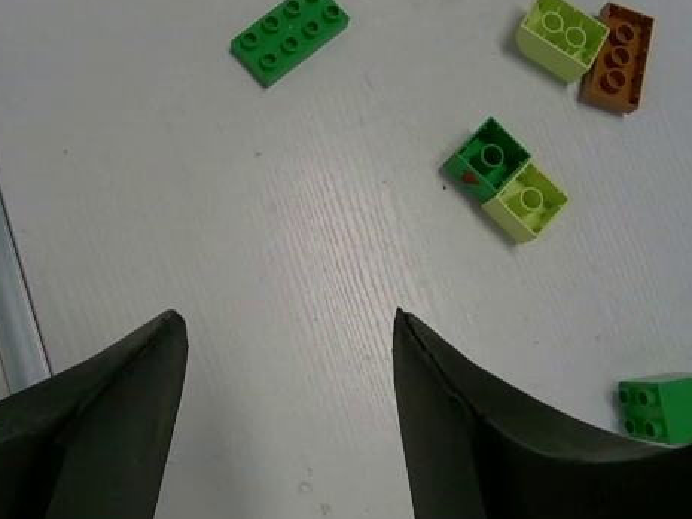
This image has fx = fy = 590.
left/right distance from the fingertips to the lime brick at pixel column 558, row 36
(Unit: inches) Maybe 5.9 inches right.
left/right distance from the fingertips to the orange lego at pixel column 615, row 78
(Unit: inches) Maybe 7.5 inches right.
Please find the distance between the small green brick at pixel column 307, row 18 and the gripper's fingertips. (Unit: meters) 0.241 meters, roughly.
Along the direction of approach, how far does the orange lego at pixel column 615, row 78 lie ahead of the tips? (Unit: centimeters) I'd say 23.1 centimeters.
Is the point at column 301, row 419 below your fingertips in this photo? Yes.
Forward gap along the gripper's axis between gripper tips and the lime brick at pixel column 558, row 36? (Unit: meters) 0.238 meters along the approach axis.
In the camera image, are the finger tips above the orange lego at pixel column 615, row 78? No.
